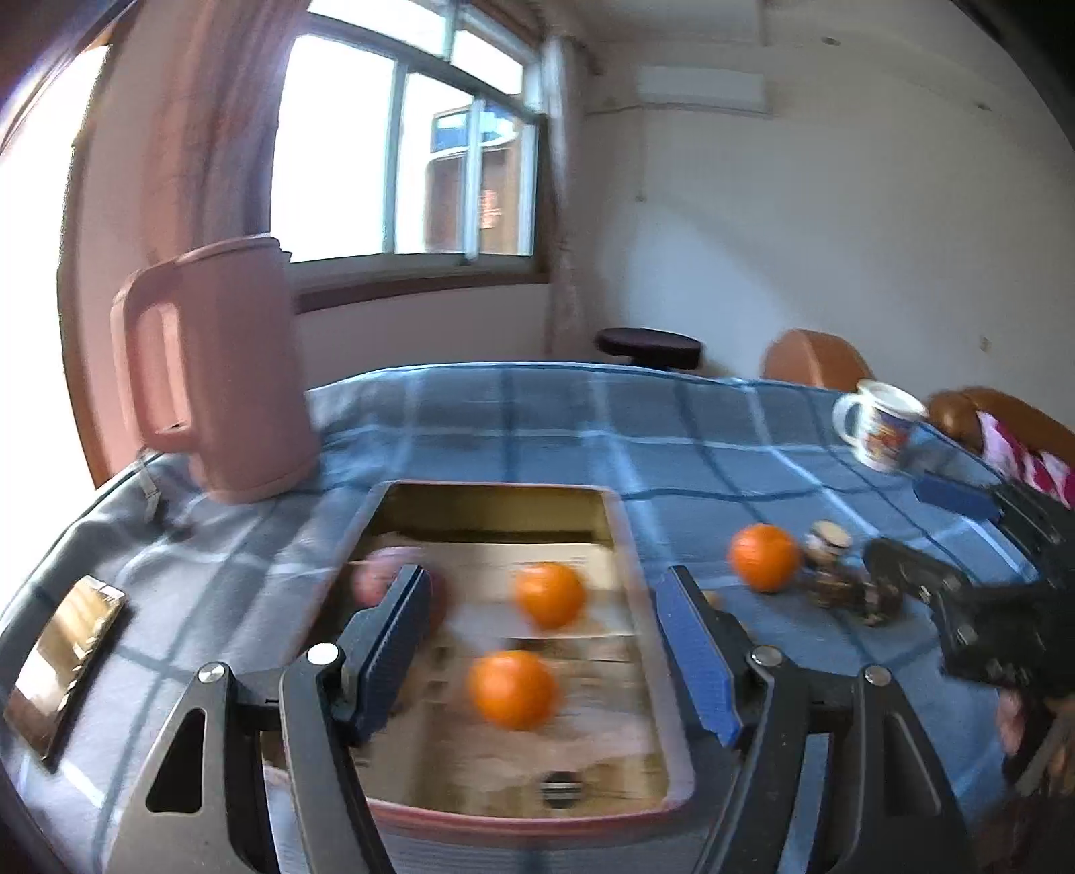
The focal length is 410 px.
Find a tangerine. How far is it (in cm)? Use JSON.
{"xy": [550, 593], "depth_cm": 19.9}
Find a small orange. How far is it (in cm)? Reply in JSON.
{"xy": [512, 687], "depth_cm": 14.2}
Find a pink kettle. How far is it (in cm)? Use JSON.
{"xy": [252, 441], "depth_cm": 29.1}
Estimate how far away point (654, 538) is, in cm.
28.8
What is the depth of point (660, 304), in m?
2.43
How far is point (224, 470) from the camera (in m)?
0.28
